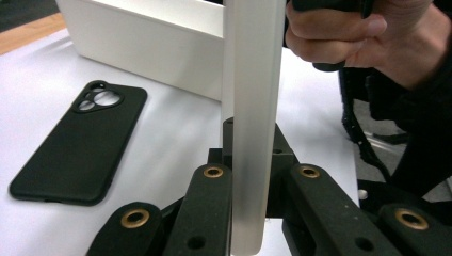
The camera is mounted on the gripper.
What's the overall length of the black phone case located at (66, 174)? Roughly 16.1cm
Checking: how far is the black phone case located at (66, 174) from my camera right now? Roughly 20.5cm
